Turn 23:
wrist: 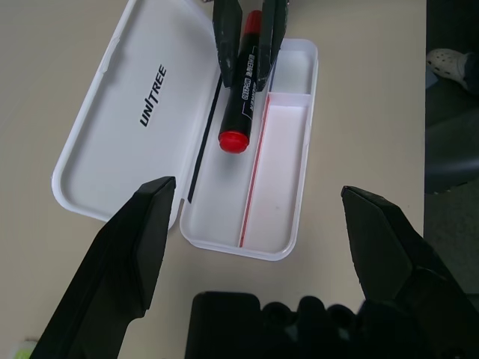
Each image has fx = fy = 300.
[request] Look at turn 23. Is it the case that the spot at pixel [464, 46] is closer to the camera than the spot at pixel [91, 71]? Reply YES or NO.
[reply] NO
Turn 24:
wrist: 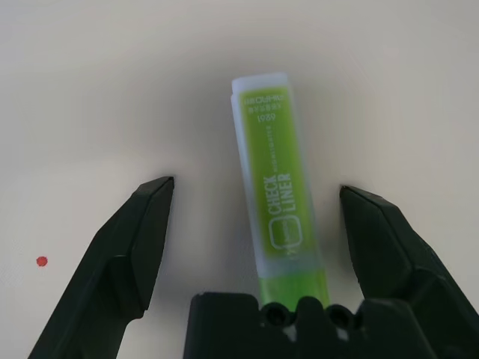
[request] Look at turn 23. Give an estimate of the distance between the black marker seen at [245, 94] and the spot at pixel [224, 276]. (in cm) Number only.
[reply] 12.8
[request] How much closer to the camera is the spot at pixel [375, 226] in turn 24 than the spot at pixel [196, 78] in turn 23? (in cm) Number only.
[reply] 16.4
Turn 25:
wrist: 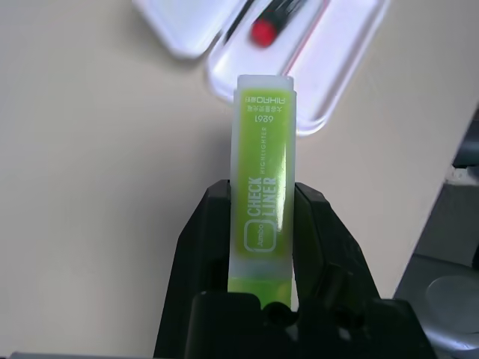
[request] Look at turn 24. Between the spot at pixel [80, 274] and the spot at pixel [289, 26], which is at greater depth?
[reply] spot at pixel [289, 26]
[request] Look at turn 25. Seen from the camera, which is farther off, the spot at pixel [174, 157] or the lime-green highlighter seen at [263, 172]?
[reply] spot at pixel [174, 157]
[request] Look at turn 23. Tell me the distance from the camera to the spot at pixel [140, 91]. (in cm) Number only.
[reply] 21.4
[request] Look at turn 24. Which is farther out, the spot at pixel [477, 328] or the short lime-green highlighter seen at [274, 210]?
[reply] short lime-green highlighter seen at [274, 210]
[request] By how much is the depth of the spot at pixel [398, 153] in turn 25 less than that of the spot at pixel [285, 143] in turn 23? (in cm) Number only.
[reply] 4.8
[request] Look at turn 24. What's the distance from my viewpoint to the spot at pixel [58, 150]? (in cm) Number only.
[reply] 11.8
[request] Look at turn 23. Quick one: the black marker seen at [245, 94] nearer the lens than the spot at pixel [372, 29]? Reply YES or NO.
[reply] YES
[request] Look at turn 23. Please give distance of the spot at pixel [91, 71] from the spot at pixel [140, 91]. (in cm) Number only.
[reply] 13.7
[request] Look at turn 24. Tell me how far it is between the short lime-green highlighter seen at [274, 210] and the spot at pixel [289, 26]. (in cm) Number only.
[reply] 7.6
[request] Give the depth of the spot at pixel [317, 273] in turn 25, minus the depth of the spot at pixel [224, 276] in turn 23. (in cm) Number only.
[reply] -13.2
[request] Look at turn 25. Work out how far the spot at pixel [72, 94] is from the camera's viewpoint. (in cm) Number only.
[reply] 19.4
